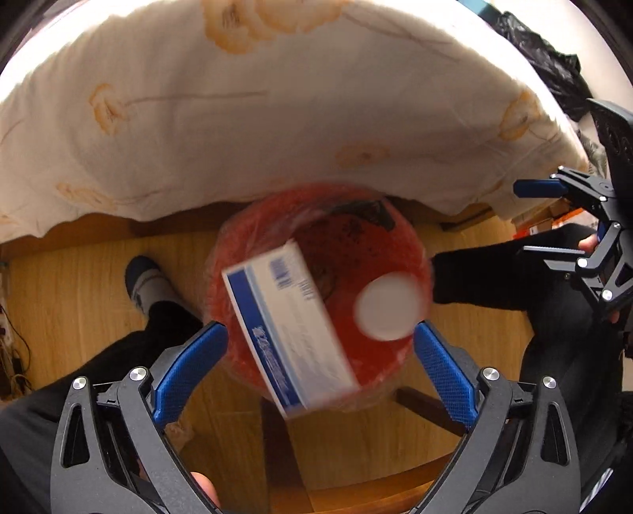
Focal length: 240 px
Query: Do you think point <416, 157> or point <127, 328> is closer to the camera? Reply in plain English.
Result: That's point <416, 157>.
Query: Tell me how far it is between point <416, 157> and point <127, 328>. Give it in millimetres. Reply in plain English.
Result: approx 698 millimetres
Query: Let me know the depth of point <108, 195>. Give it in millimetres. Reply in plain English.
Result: The camera is 199 millimetres from point <108, 195>.
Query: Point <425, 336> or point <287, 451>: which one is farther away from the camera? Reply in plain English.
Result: Point <287, 451> is the more distant one.
